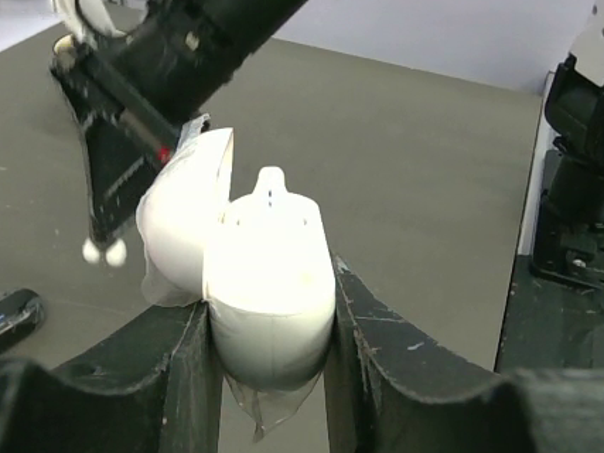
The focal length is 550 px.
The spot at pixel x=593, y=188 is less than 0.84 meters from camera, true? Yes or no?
yes
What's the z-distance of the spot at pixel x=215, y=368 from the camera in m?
0.110 meters
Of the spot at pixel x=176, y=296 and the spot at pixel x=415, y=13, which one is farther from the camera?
the spot at pixel x=415, y=13
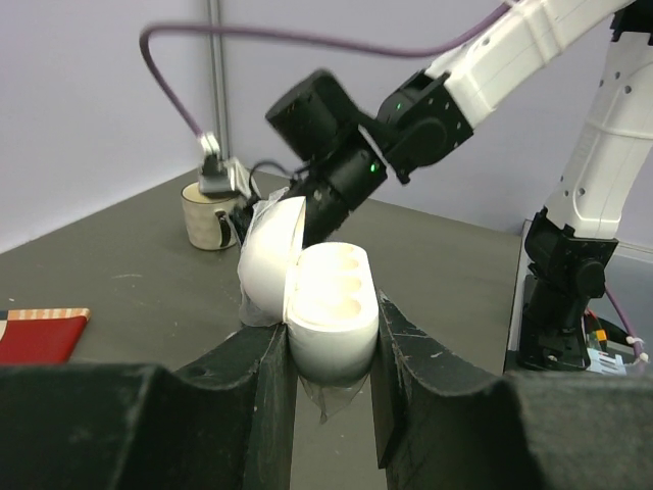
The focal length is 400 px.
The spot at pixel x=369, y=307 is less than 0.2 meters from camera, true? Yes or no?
yes
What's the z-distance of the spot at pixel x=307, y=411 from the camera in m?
0.396 meters
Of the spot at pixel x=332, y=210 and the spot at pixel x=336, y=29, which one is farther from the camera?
the spot at pixel x=336, y=29
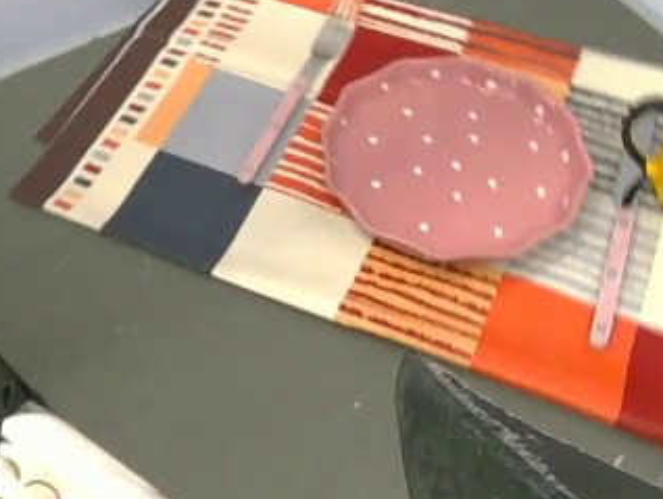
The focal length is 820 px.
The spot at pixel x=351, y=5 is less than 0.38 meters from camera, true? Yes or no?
no
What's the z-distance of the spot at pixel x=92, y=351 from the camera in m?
0.536 meters
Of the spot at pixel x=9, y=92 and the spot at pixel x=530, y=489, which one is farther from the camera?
the spot at pixel x=9, y=92
